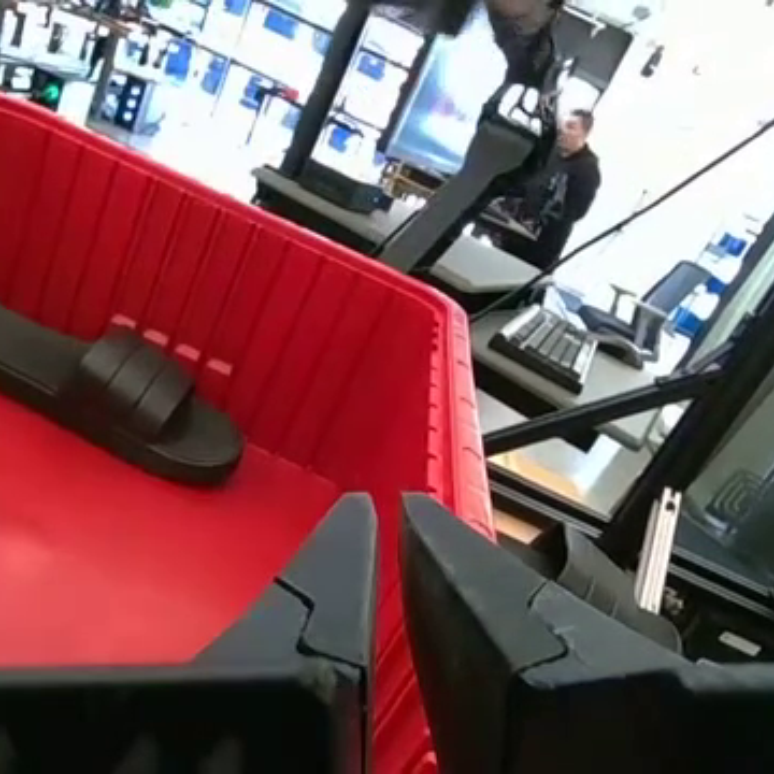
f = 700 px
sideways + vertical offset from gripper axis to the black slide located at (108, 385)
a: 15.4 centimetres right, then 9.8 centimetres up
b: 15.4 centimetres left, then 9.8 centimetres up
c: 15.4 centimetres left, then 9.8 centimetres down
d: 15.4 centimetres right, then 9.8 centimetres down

c

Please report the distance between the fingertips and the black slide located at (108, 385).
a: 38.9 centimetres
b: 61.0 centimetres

a

